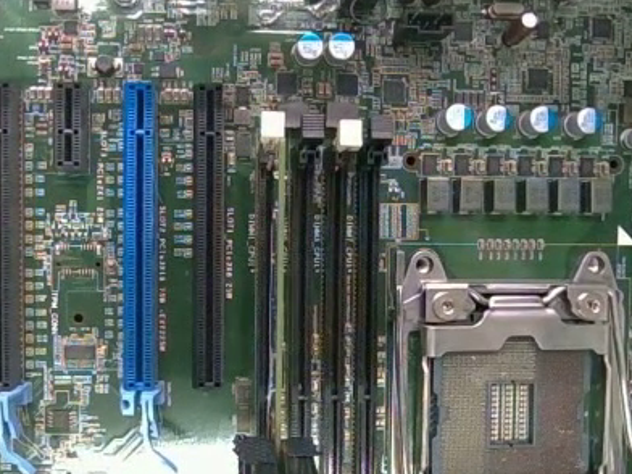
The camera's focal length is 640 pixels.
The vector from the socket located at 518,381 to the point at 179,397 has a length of 10.7cm.
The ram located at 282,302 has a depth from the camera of 18.9cm.
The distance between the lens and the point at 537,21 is 21.2cm.
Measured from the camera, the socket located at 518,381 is 20.6cm away.
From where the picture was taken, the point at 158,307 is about 19.1cm away.
